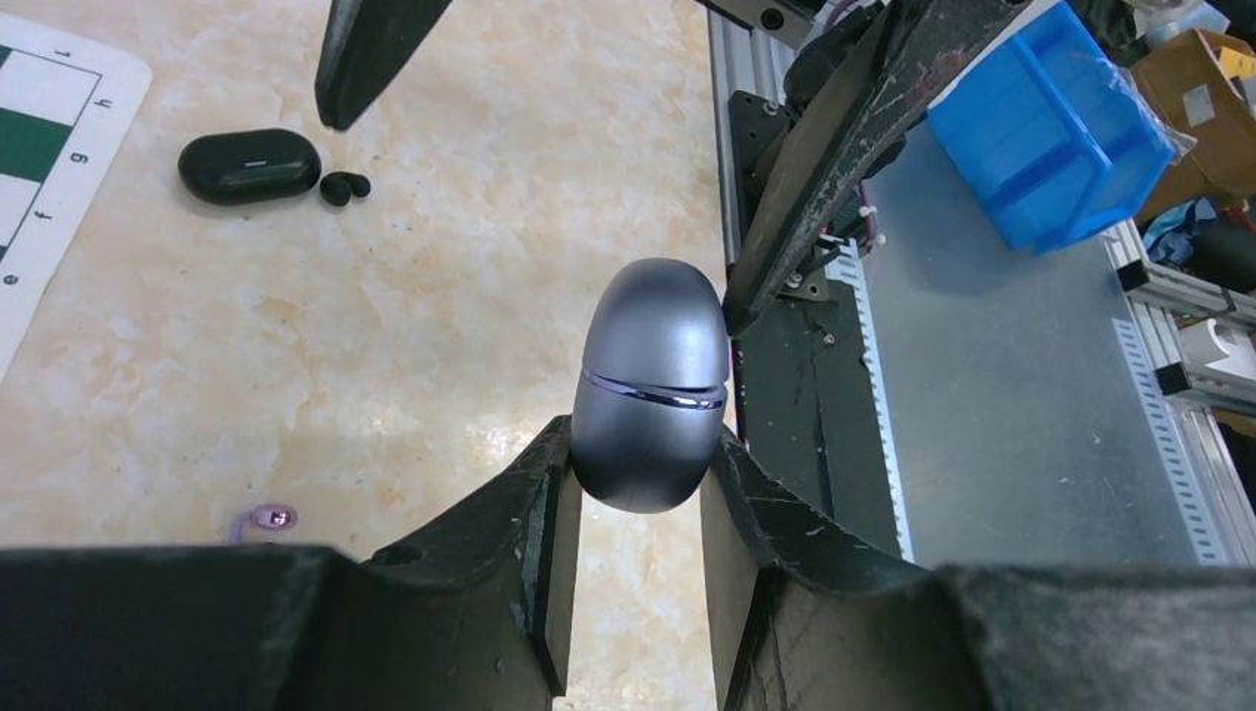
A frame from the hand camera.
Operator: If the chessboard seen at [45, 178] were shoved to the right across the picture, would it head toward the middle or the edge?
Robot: The middle.
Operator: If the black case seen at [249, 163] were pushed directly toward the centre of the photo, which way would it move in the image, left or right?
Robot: Right.
